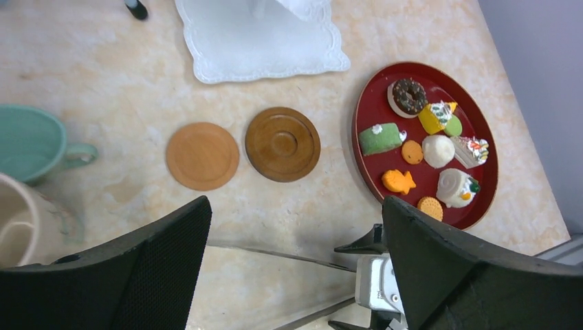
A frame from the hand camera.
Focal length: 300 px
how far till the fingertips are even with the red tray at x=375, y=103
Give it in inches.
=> 12.7 inches along the approach axis.
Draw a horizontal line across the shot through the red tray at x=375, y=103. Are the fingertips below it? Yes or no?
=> Yes.
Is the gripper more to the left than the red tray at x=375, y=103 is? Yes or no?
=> yes
